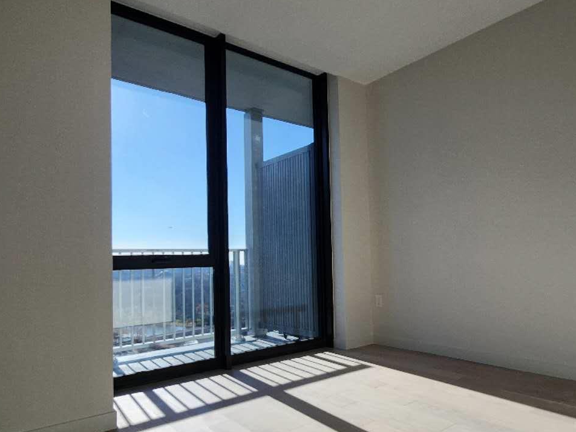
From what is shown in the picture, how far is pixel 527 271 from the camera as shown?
2.64 m

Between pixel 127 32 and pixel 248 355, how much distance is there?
2.51 meters

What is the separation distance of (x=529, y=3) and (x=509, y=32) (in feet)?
0.70

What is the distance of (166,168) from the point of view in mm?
3267

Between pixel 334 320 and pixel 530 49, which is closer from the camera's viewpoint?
pixel 530 49

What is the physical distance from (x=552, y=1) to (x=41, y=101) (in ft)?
10.0

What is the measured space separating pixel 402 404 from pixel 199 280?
1.75m

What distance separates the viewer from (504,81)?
2868mm

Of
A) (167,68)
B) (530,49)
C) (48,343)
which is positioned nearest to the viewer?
(48,343)

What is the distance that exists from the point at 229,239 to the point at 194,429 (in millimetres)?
1537

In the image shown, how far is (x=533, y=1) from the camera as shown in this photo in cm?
268

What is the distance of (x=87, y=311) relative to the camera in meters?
2.36

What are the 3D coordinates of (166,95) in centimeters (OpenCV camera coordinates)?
(-82, -86, 334)

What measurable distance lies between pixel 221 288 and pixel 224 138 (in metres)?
1.15

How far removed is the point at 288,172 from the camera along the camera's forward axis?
12.9 ft

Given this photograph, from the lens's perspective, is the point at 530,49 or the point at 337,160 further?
the point at 337,160

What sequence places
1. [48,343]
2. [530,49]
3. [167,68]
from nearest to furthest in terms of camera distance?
[48,343]
[530,49]
[167,68]

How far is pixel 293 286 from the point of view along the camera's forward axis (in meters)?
3.85

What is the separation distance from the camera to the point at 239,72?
3.73m

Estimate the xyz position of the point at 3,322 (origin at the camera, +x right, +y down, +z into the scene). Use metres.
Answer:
(-1.23, 0.49, 2.18)

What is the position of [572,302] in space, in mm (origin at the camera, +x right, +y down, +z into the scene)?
(1813, 551, 2374)

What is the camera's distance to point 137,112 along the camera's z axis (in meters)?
3.19

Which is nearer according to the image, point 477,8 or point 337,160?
point 477,8
